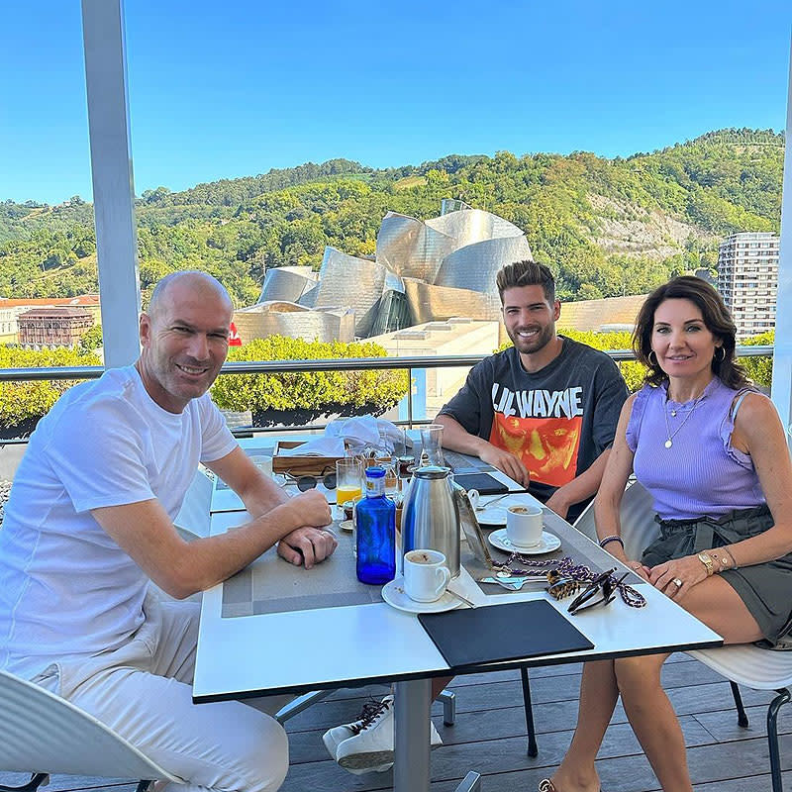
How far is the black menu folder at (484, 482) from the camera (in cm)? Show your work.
Edge pixels: (456, 483), (503, 484)
True size across the view ≈ 13.2 cm
Size in pixels = √((503 − 456)² + (484 − 483)²) = 47 px
Focal length ≈ 750 px
Depth = focal length × true size / size in pixels = 750 × 13.2 / 47 = 210.6 cm
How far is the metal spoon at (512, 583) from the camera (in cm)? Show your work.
Edge pixels: (478, 583), (545, 582)
True size across the view ≈ 12.3 cm
Size in pixels = √((545 − 478)² + (583 − 582)²) = 67 px
Depth = focal length × true size / size in pixels = 750 × 12.3 / 67 = 137.7 cm
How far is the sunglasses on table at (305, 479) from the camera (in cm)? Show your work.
Edge pixels: (285, 484), (336, 476)
True size across the view ≈ 14.9 cm
Size in pixels = √((336 − 285)² + (484 − 476)²) = 52 px
Depth = focal length × true size / size in pixels = 750 × 14.9 / 52 = 214.9 cm
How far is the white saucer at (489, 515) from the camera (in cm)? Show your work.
Edge pixels: (475, 515), (506, 515)
True size across the view ≈ 7.2 cm
Size in pixels = 506 − 475 = 31 px
Depth = focal length × true size / size in pixels = 750 × 7.2 / 31 = 174.2 cm
